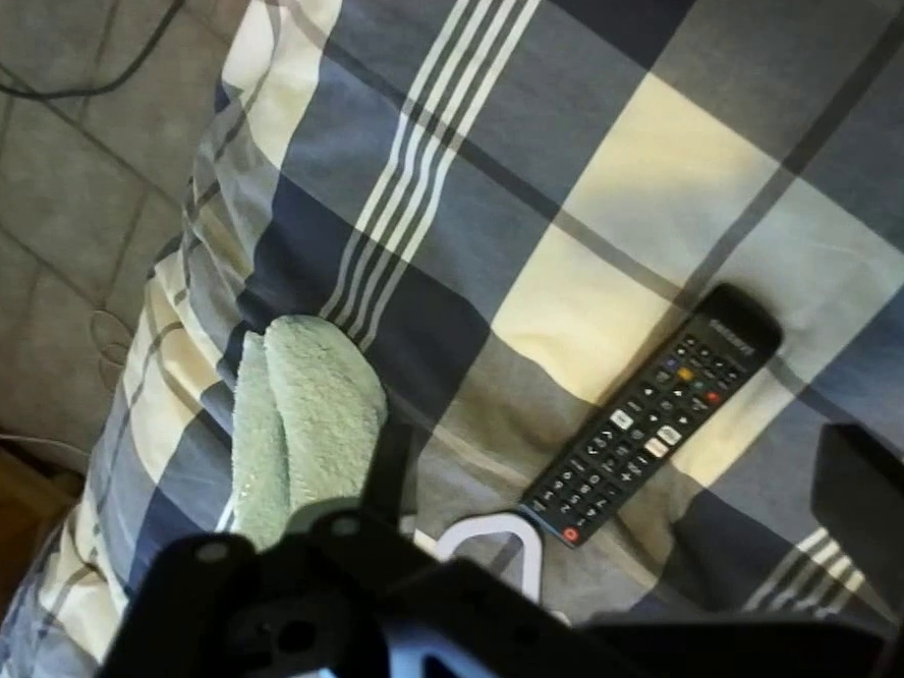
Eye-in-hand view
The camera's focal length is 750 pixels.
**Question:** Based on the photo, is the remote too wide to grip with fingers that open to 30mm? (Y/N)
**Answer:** Y

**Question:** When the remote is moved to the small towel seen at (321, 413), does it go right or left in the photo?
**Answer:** Left

